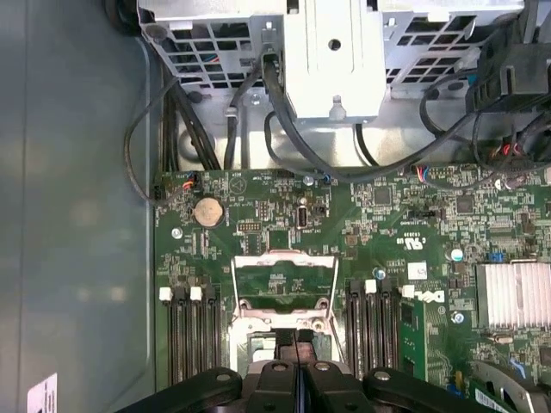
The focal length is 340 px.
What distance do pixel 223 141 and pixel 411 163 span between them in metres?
0.140

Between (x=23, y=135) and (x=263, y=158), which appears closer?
(x=23, y=135)

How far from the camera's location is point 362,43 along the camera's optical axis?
6.48 inches

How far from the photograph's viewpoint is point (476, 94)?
0.629ft

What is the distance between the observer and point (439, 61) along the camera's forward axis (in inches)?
8.62

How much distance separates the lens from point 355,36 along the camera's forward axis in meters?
0.165

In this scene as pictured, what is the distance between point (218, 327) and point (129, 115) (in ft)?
0.497

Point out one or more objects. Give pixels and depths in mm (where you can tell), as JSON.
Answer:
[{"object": "cpu cover", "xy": [284, 257]}, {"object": "green motherboard", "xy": [258, 206], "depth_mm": 242}]

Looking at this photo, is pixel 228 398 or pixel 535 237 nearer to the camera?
pixel 228 398

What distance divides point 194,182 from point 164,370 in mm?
131

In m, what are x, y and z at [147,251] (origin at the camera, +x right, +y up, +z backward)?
(-0.087, -0.029, -0.235)

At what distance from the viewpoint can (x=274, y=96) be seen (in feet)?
0.574

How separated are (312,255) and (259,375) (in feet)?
0.464

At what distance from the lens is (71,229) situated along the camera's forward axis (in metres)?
0.152

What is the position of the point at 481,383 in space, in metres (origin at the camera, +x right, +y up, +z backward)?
(0.125, -0.104, -0.203)

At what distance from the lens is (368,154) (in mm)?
246

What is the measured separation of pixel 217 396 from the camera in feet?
0.315

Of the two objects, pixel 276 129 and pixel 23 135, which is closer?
pixel 23 135
